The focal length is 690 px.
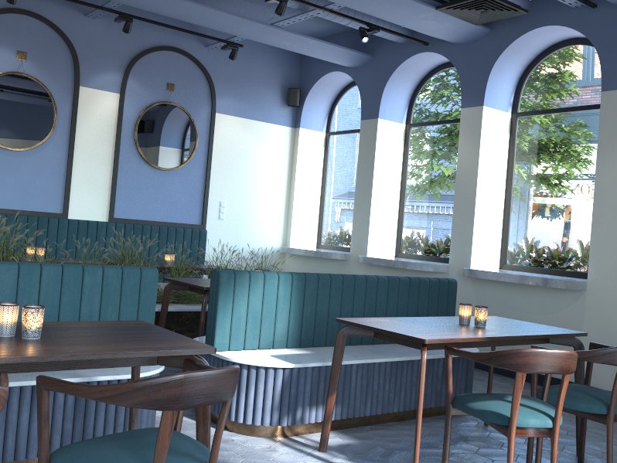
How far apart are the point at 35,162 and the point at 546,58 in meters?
5.62

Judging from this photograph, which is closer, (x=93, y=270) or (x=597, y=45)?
(x=93, y=270)

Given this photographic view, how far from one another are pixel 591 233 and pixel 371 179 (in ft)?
9.73

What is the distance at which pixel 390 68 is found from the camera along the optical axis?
8227 mm

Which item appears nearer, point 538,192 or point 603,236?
point 603,236

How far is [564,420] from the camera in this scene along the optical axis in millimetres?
5070

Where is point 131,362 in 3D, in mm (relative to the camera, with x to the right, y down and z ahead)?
(-666, 492, 2594)

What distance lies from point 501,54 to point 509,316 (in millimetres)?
2637

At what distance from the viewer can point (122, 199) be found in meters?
8.23

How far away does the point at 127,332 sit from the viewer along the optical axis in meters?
2.82

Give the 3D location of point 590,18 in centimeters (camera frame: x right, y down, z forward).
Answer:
(255, -192, 617)

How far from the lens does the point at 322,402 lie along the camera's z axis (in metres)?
4.20

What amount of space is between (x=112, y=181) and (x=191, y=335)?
2.83 m

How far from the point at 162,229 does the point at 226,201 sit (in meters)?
1.01

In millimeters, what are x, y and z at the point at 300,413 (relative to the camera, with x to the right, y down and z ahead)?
(-48, 1085, 4101)

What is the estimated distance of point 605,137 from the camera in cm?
599

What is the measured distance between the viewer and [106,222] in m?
8.08

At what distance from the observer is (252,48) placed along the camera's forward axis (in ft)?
30.2

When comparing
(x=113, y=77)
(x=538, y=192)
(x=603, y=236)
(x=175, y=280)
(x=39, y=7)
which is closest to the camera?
(x=175, y=280)

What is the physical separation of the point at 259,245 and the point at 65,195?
8.96 ft

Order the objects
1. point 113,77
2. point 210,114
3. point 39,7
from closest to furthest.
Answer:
point 39,7 < point 113,77 < point 210,114

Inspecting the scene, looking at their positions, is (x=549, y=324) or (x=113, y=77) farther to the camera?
(x=113, y=77)

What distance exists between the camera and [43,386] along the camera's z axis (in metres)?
2.12
